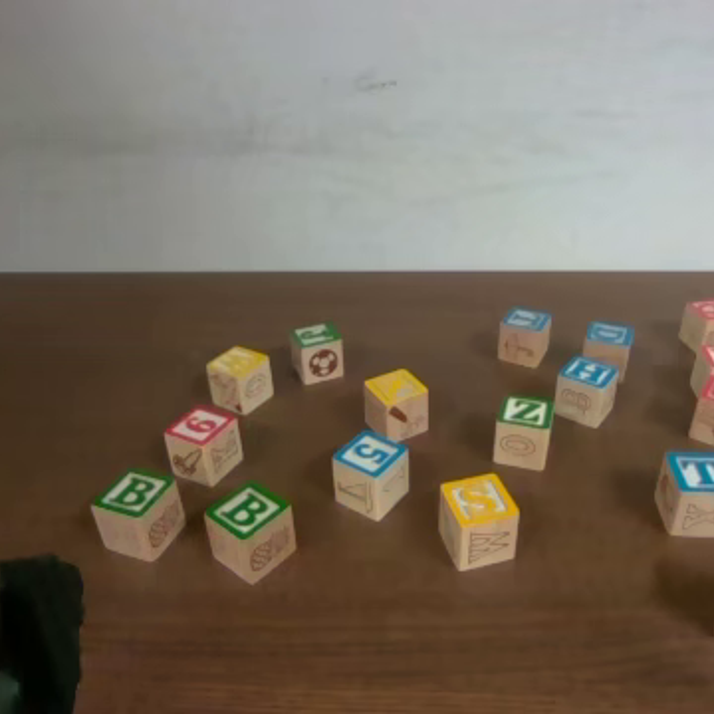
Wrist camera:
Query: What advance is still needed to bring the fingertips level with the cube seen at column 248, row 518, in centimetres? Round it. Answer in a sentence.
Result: The remaining forward travel before the fingers are even with the cube seen at column 248, row 518 is 17 cm.
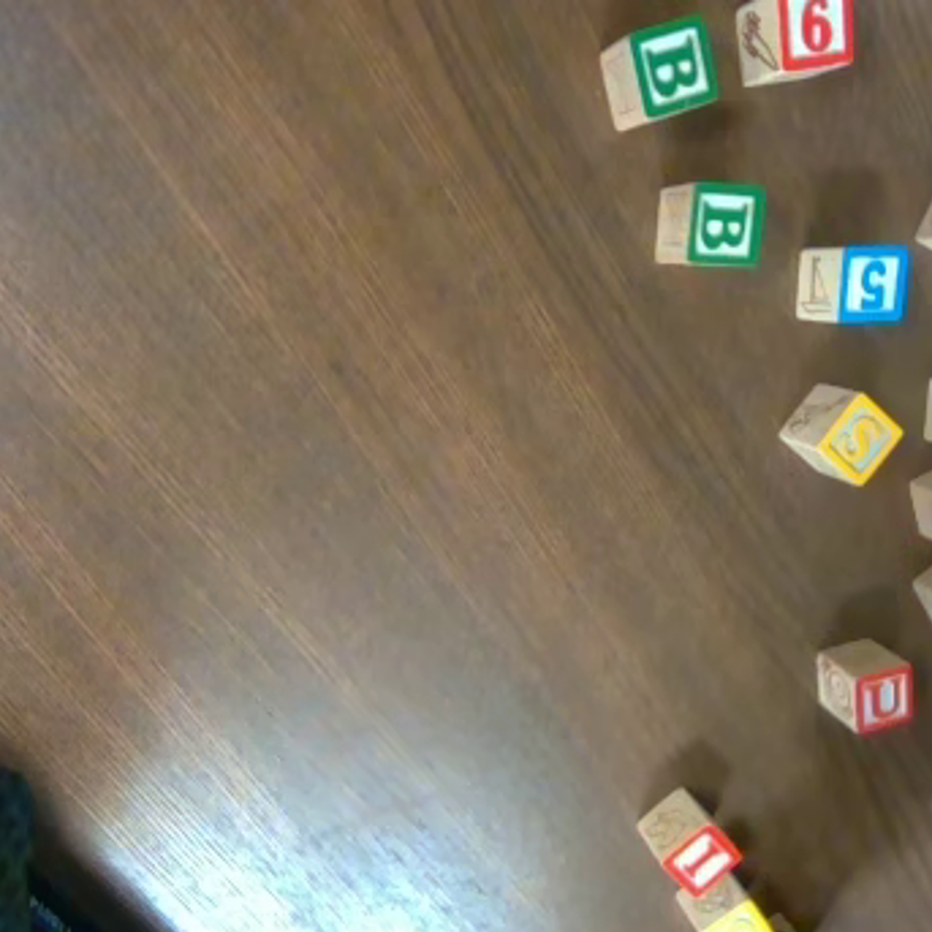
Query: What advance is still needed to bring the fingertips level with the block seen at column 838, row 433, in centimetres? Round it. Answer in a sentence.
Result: The remaining forward travel before the fingers are even with the block seen at column 838, row 433 is 27 cm.
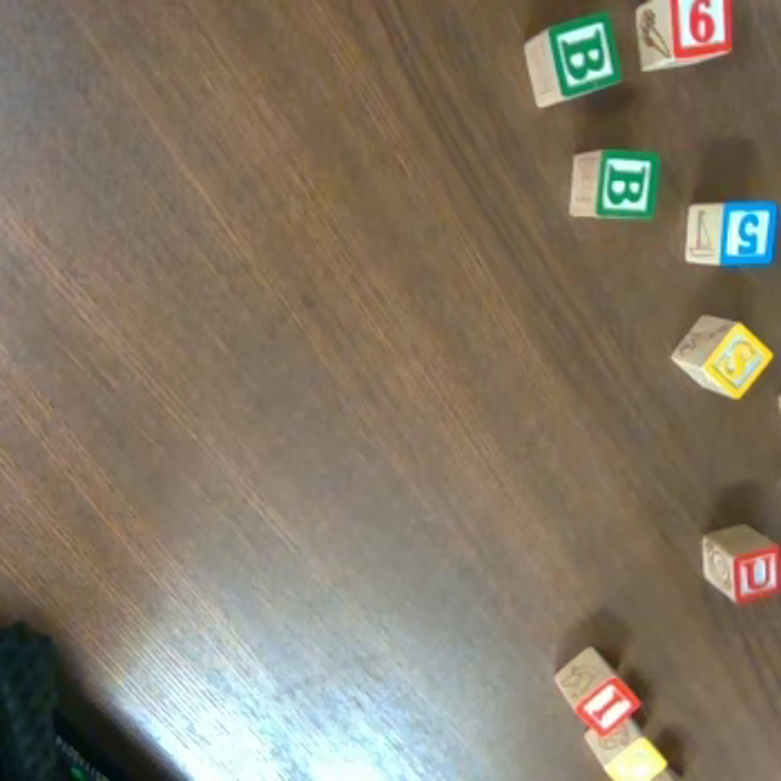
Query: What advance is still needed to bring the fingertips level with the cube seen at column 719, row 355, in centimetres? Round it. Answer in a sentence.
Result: The remaining forward travel before the fingers are even with the cube seen at column 719, row 355 is 27 cm.
